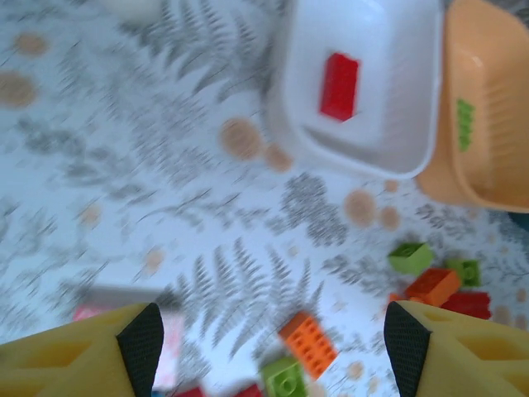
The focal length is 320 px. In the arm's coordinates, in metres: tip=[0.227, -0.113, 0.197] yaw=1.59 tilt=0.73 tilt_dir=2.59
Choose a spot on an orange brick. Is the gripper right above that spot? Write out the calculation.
Orange brick: at (303, 337)
Going straight down, the gripper lands at: (173, 273)
Gap right in the picture ≈ 0.106 m
Gap up in the picture ≈ -0.057 m
Picture right, in the arm's axes = (cos(yaw), sin(yaw)) = (cos(1.59), sin(1.59)) = (-0.019, 1.000)
Picture up, in the arm's axes = (-sin(yaw), cos(yaw)) = (-1.000, -0.019)
Move = gap right × picture right + gap up × picture up = 0.106 × (-0.019, 1.000) + (-0.057) × (-1.000, -0.019) = (0.055, 0.107) m
Target = tip + move = (0.227, -0.113) + (0.055, 0.107) = (0.282, -0.006) m
Distance to move = √(0.055² + 0.107²) = 0.120 m
Lined up (within 0.02 m)? 0.120 ≥ 0.02, so no
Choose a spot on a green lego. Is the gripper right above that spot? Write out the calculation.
Green lego: at (282, 375)
Going straight down, the gripper lands at: (173, 273)
Gap right in the picture ≈ 0.087 m
Gap up in the picture ≈ -0.088 m
Picture right, in the arm's axes = (cos(yaw), sin(yaw)) = (cos(1.59), sin(1.59)) = (-0.019, 1.000)
Picture up, in the arm's axes = (-sin(yaw), cos(yaw)) = (-1.000, -0.019)
Move = gap right × picture right + gap up × picture up = 0.087 × (-0.019, 1.000) + (-0.088) × (-1.000, -0.019) = (0.086, 0.089) m
Target = tip + move = (0.227, -0.113) + (0.086, 0.089) = (0.313, -0.024) m
Distance to move = √(0.086² + 0.089²) = 0.124 m
Lined up (within 0.02 m)? 0.124 ≥ 0.02, so no
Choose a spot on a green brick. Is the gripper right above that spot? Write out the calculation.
Green brick: at (467, 269)
Going straight down, the gripper lands at: (173, 273)
Gap right in the picture ≈ 0.325 m
Gap up in the picture ≈ -0.011 m
Picture right, in the arm's axes = (cos(yaw), sin(yaw)) = (cos(1.59), sin(1.59)) = (-0.019, 1.000)
Picture up, in the arm's axes = (-sin(yaw), cos(yaw)) = (-1.000, -0.019)
Move = gap right × picture right + gap up × picture up = 0.325 × (-0.019, 1.000) + (-0.011) × (-1.000, -0.019) = (0.005, 0.325) m
Target = tip + move = (0.227, -0.113) + (0.005, 0.325) = (0.232, 0.212) m
Distance to move = √(0.005² + 0.325²) = 0.325 m
Lined up (within 0.02 m)? 0.325 ≥ 0.02, so no
